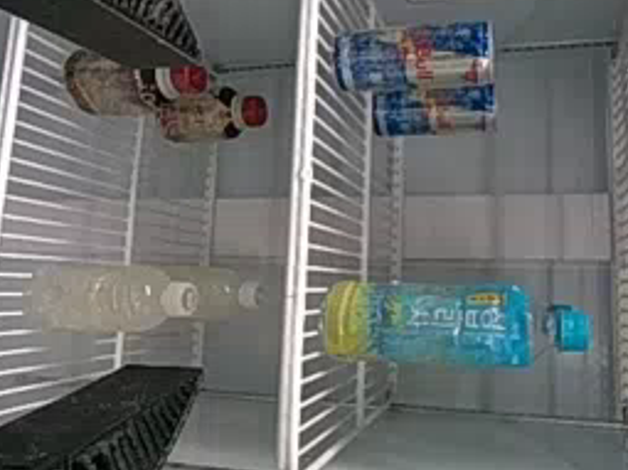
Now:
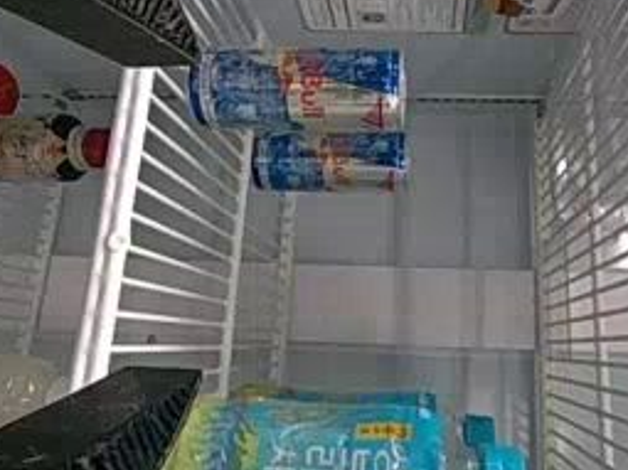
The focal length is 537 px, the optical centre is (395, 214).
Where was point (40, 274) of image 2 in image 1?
[209, 212]
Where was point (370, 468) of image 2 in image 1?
[479, 321]
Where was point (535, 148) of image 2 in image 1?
[610, 85]
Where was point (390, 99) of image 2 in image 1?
[482, 60]
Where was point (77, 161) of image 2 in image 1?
[238, 122]
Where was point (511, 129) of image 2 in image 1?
[588, 69]
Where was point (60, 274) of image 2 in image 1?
[222, 211]
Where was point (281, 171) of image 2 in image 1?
[396, 120]
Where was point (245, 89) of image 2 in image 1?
[374, 61]
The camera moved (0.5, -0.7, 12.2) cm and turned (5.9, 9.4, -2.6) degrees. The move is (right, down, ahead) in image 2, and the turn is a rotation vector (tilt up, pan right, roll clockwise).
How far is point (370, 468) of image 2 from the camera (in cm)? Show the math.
Match in image 1: (479, 321)
Lens distortion: small
With the camera's turn undone = (479, 321) rotated by (-5.9, -9.4, 2.6) degrees = (385, 380)
Shift in y = 380 - 468 = -88 px
Pixels from centre = 380 - 214 = 166 px
Depth = (focal length × move down - pixels from centre × move ahead) / shift = (537 × (-0.7) - 166 × 12.2) / (-88) = (-375.9 - 2025.2) / (-88) = -2401.1 / (-88) = 27.3 cm
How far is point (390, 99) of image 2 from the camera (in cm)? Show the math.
Match in image 1: (482, 60)
Lens distortion: small
With the camera's turn undone = (482, 60) rotated by (-5.9, -9.4, 2.6) degrees = (398, 122)
Shift in y = 122 - 99 = 23 px
Pixels from centre = 122 - 214 = -92 px
Depth = (focal length × move down - pixels from centre × move ahead) / shift = (537 × (-0.7) - (-92) × 12.2) / 23 = (-375.9 - (-1122.4)) / 23 = 746.5 / 23 = 32.5 cm
